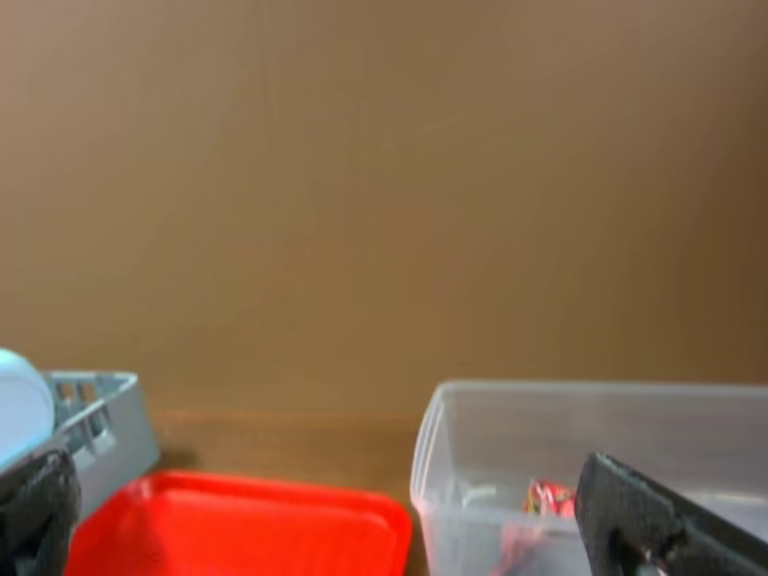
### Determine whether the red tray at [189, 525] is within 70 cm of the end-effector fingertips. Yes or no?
yes

